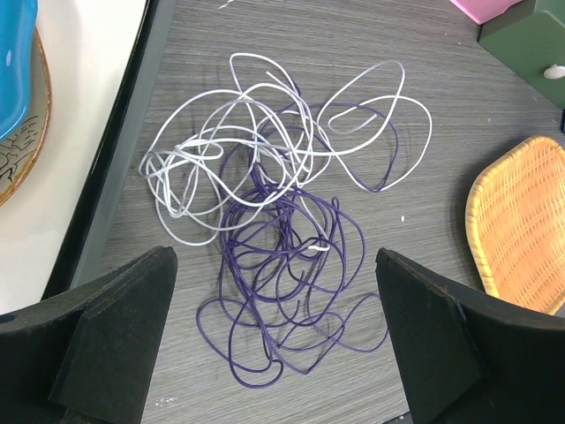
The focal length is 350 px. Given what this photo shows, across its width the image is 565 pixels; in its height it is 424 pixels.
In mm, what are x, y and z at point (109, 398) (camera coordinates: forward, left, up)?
(91, 46, -49)

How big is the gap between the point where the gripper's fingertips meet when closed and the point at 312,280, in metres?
0.15

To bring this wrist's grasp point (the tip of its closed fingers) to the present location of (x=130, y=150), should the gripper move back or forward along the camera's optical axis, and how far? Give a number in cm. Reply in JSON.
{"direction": "forward", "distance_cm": 2.5}

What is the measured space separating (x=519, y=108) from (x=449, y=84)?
0.12m

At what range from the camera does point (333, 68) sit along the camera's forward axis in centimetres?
30.0

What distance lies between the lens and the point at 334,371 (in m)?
0.30

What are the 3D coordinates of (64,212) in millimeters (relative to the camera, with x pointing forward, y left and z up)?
(182, 116, 1)

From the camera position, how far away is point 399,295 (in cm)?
12.1

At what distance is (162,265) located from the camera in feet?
0.43

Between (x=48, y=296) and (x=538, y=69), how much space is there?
20.18 inches

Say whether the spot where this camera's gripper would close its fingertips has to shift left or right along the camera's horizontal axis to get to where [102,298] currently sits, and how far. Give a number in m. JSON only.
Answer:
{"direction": "left", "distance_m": 0.044}

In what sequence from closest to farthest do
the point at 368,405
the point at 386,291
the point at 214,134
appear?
the point at 386,291 → the point at 214,134 → the point at 368,405

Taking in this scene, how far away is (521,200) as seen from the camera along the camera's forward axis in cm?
40.2

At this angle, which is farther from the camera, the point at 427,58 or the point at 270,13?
the point at 427,58

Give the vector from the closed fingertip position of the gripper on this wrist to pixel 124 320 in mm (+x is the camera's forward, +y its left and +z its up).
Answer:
(-50, 43, -13)

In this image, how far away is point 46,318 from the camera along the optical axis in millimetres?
72

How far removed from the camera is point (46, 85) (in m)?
0.17

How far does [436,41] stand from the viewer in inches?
13.95

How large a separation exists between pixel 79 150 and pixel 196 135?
0.08m

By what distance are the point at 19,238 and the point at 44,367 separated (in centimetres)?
13.9

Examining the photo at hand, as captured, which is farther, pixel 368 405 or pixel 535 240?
pixel 535 240

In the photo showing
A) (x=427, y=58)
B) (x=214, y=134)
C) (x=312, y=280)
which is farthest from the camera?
(x=427, y=58)

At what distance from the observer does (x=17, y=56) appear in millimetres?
144

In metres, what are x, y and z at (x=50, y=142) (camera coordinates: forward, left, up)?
(0.178, 0.121, 0.037)

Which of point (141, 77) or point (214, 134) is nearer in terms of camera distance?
point (141, 77)

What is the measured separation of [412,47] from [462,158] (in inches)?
5.00

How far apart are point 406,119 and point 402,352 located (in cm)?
27.0
